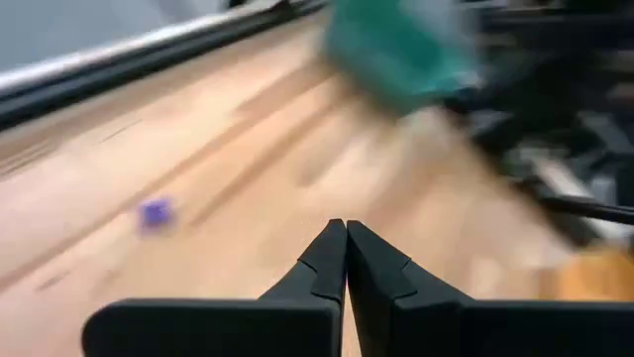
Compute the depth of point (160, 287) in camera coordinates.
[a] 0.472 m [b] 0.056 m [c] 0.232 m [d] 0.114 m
c
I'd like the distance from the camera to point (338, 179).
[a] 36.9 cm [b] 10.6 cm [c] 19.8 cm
a
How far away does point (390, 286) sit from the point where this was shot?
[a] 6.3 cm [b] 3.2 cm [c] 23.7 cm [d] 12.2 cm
a
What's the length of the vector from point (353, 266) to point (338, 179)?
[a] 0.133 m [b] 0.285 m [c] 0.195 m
b
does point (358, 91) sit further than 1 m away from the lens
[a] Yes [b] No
b
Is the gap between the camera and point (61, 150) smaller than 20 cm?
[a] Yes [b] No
b
